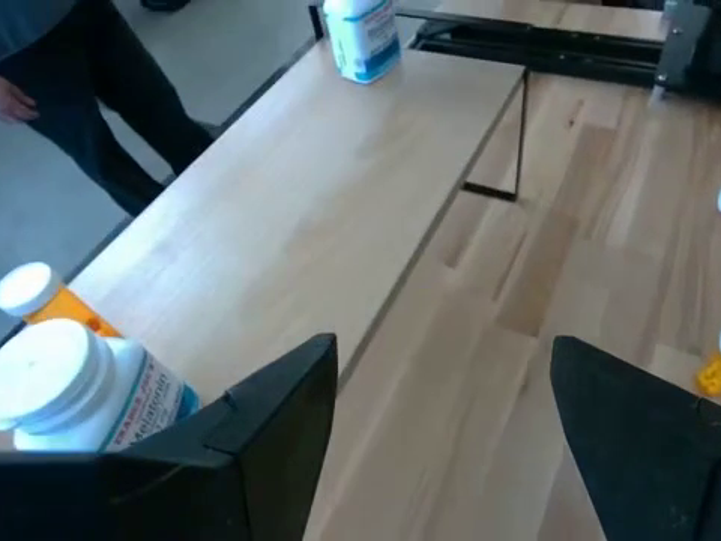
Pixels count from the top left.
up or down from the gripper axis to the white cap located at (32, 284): Down.
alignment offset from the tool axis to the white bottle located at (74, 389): Left 5.0 inches; down 1.5 inches.
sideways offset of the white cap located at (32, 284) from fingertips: Left 7.4 inches.
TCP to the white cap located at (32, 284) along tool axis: 4.4 inches.
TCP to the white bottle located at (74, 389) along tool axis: 1.8 inches.
